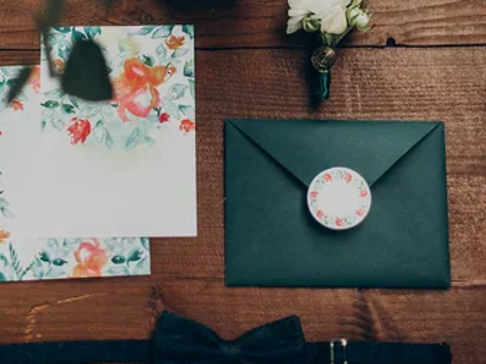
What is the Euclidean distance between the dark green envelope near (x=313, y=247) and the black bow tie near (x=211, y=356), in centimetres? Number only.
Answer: 10.9
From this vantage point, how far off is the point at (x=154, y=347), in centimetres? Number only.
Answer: 96.5
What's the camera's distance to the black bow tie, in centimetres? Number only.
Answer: 95.9
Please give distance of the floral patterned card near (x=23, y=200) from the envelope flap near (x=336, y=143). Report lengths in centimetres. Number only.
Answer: 23.6
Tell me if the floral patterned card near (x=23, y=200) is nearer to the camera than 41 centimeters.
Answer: No
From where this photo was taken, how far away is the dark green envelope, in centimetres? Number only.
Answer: 97.2
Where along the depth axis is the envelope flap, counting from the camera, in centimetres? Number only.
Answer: 97.3
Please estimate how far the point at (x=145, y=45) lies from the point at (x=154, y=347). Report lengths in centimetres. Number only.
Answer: 22.3
